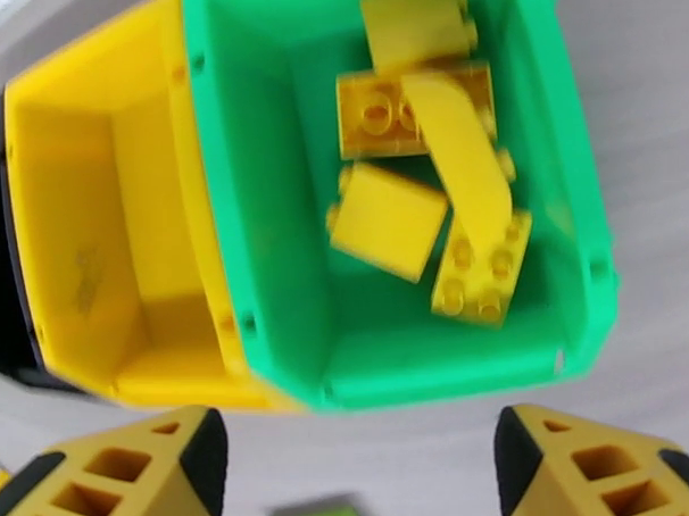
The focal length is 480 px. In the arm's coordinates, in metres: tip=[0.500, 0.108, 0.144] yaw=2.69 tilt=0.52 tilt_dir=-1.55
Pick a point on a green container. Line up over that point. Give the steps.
Green container: pixel (248, 221)
Where the gripper would land: (439, 311)
Error right in the picture: about -0.057 m
Error up in the picture: about 0.039 m
Picture right, in the arm's axes = (cos(yaw), sin(yaw)) = (cos(2.69), sin(2.69)) = (-0.900, 0.436)
Picture up, in the arm's axes = (-sin(yaw), cos(yaw)) = (-0.436, -0.900)
Move = error right * picture right + error up * picture up = -0.057 * (-0.900, 0.436) + 0.039 * (-0.436, -0.900) = (0.034, -0.060) m
Target = tip + move = (0.500, 0.108) + (0.034, -0.060) = (0.534, 0.048) m
Distance to move = sqrt(0.034^2 + (-0.060)^2) = 0.069 m
Lined up before moving (within 0.02 m)? 0.069 >= 0.02, so no
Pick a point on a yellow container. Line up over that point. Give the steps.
Yellow container: pixel (66, 186)
Where the gripper would land: (439, 311)
Error right in the picture: about -0.183 m
Error up in the picture: about 0.052 m
Picture right, in the arm's axes = (cos(yaw), sin(yaw)) = (cos(2.69), sin(2.69)) = (-0.900, 0.436)
Picture up, in the arm's axes = (-sin(yaw), cos(yaw)) = (-0.436, -0.900)
Move = error right * picture right + error up * picture up = -0.183 * (-0.900, 0.436) + 0.052 * (-0.436, -0.900) = (0.142, -0.127) m
Target = tip + move = (0.500, 0.108) + (0.142, -0.127) = (0.642, -0.019) m
Distance to move = sqrt(0.142^2 + (-0.127)^2) = 0.191 m
Lined up before moving (within 0.02 m)? 0.191 >= 0.02, so no
